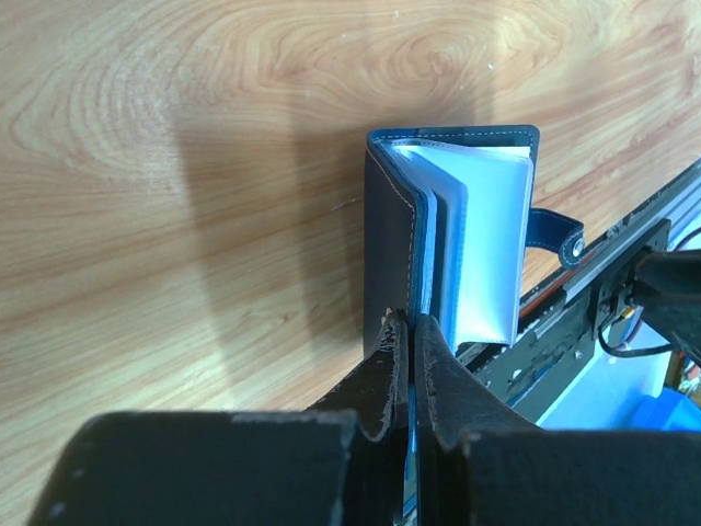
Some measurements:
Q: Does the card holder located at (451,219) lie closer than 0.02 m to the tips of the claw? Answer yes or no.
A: no
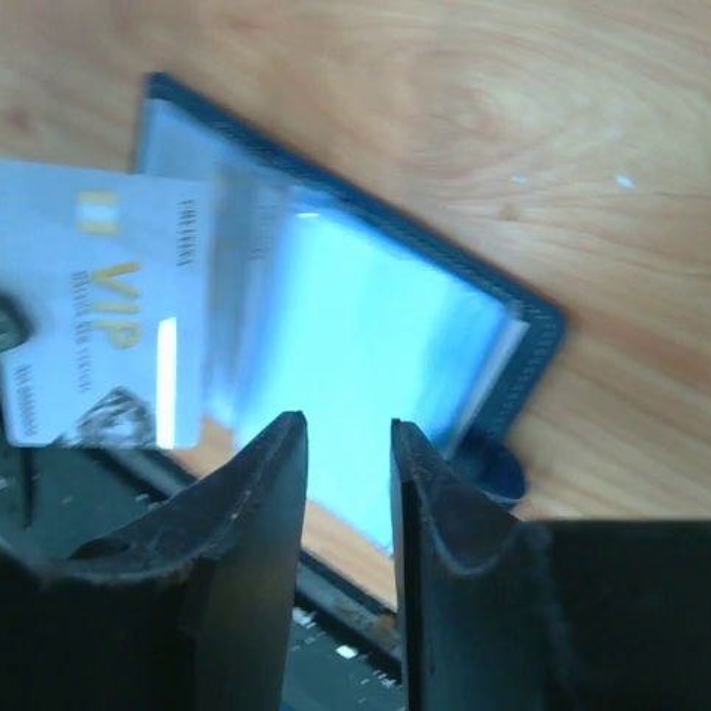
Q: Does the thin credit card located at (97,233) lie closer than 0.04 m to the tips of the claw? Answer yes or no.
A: no
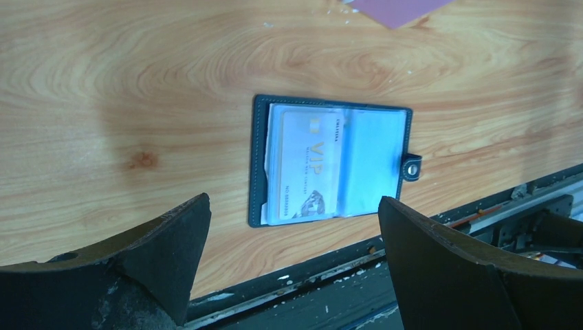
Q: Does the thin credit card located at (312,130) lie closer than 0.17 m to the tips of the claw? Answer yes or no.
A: yes
